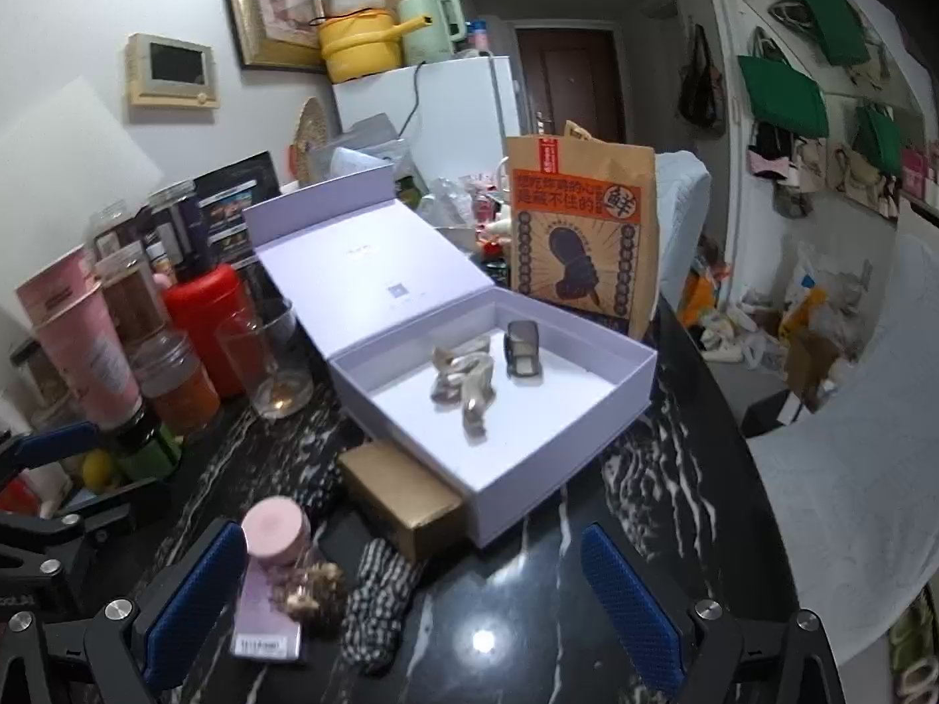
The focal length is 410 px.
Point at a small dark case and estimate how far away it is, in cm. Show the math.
Pixel: (521, 350)
Edge pixels: (519, 320), (525, 380)
Size in the image = sqrt((525 - 519)**2 + (380 - 320)**2) = 60 px
True size ~ 6.2 cm
Depth = focal length * true size / size in the image = 410 * 6.2 / 60 = 42.4 cm
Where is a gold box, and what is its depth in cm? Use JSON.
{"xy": [402, 499], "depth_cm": 26.3}
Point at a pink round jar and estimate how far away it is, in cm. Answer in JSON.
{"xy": [276, 532], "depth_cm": 26.1}
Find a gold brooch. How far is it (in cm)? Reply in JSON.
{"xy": [309, 588], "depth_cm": 23.0}
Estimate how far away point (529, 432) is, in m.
0.34
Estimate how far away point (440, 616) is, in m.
0.23
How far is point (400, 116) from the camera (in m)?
0.94
